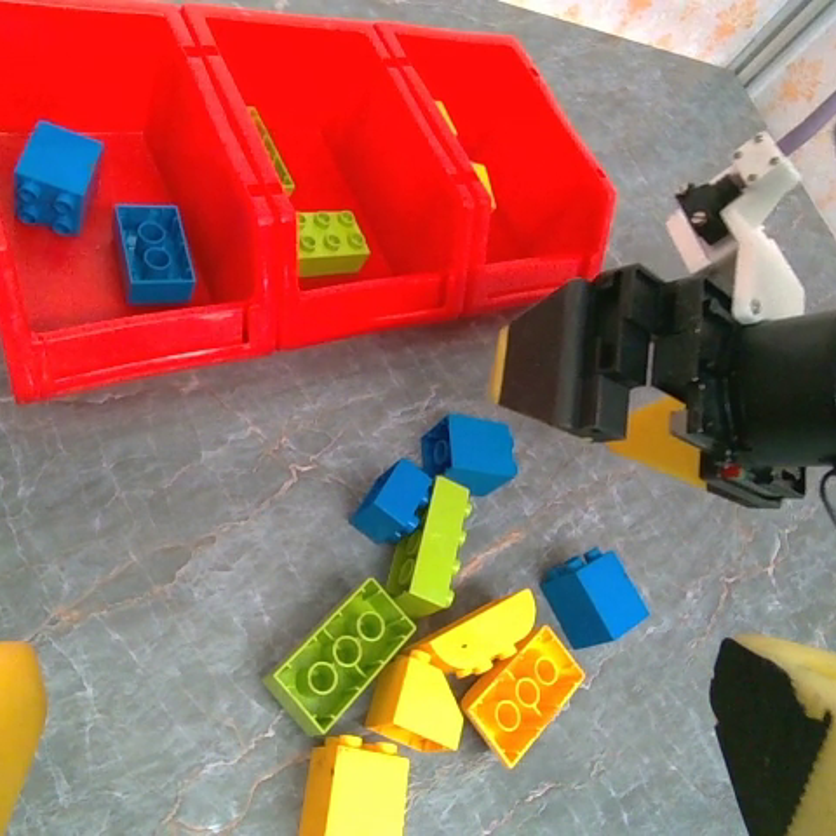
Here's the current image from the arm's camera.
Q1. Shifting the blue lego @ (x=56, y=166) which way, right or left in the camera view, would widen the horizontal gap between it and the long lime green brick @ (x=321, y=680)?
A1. Left

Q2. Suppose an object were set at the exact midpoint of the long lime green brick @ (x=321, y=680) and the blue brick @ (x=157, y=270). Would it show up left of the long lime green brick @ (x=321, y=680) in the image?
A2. Yes

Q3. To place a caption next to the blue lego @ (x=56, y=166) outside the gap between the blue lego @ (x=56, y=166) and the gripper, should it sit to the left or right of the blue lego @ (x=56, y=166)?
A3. Left

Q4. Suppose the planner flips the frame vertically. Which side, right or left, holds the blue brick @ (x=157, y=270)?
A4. Left

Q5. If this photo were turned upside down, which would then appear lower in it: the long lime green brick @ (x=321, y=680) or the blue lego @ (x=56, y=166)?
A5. The blue lego

